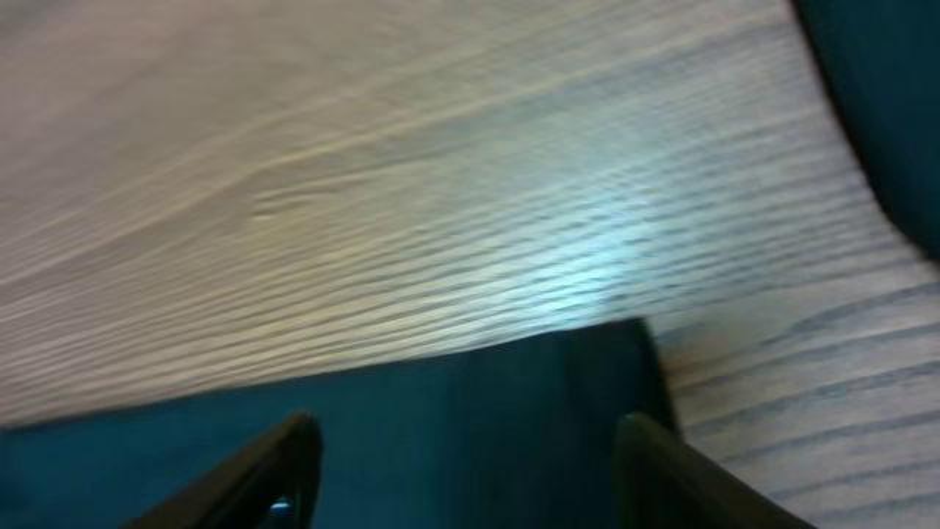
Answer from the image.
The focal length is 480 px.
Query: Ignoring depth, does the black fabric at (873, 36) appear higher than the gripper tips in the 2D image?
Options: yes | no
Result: yes
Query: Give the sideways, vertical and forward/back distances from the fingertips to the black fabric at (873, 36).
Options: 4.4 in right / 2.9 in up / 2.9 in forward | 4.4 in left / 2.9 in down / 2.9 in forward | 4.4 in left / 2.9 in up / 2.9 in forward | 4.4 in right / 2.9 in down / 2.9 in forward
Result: 4.4 in right / 2.9 in up / 2.9 in forward
